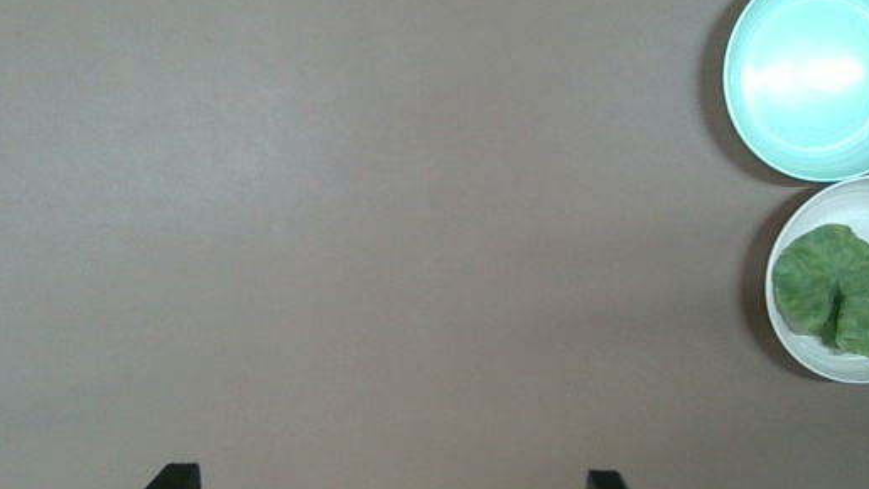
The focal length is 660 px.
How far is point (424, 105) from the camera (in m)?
0.609
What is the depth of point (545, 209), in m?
0.621
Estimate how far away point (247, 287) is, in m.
0.628
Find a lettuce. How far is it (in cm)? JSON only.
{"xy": [832, 287], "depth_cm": 61.2}
